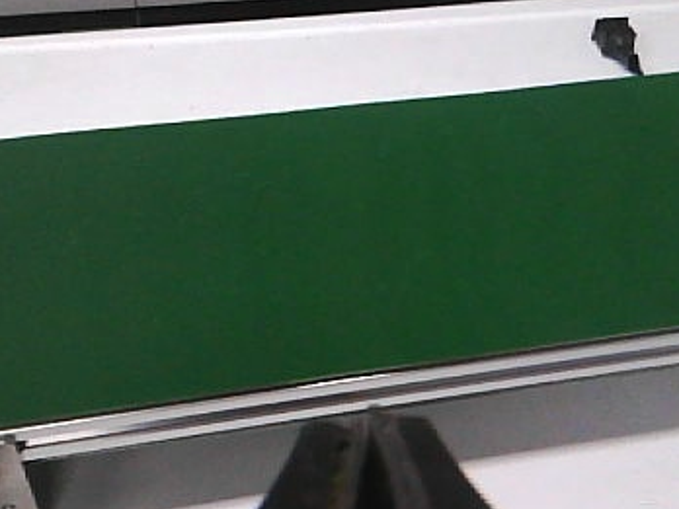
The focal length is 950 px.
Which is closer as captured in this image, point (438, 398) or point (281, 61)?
point (438, 398)

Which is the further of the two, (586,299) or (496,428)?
(496,428)

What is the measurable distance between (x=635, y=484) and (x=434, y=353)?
0.373 ft

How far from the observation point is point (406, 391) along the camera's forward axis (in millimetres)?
347

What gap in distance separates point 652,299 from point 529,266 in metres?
0.05

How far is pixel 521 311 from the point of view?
1.182 feet

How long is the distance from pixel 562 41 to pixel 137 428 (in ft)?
1.28

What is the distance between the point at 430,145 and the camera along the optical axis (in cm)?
42.3

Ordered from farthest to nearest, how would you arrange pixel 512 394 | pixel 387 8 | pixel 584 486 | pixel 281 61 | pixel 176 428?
pixel 387 8, pixel 281 61, pixel 512 394, pixel 584 486, pixel 176 428

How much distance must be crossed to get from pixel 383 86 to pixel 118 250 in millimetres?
238

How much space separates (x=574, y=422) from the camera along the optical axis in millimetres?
411

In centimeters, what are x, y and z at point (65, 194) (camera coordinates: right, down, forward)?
(-11.3, -2.5, 39.8)

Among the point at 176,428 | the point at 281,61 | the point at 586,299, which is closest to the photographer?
the point at 176,428

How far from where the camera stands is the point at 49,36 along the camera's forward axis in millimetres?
585

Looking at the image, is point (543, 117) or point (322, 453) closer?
point (322, 453)

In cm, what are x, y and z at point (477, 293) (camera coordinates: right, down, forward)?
(5.3, 1.5, 36.6)

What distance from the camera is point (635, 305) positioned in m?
0.36

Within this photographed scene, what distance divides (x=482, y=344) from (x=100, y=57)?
0.33 m

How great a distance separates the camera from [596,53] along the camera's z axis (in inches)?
23.29

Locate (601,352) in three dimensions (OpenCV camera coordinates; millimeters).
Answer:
(98, 36, 354)

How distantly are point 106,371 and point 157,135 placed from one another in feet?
0.41

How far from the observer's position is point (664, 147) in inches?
16.75

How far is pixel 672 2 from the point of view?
63.2 cm
